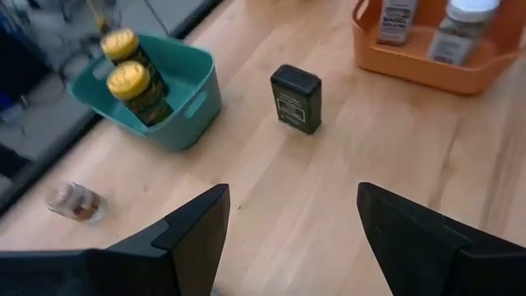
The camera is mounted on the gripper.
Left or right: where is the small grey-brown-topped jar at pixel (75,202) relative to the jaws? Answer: Left.
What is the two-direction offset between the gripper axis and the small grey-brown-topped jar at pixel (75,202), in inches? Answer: Left 9.6 in, then down 4.5 in.
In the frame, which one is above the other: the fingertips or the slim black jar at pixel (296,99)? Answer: The slim black jar at pixel (296,99).
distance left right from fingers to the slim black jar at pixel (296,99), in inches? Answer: Right 1.0 in.
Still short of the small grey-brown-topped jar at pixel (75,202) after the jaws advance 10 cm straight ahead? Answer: Yes.
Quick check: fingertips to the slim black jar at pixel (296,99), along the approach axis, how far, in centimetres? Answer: 22.4 cm.
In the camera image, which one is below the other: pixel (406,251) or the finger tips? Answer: Pixel (406,251).
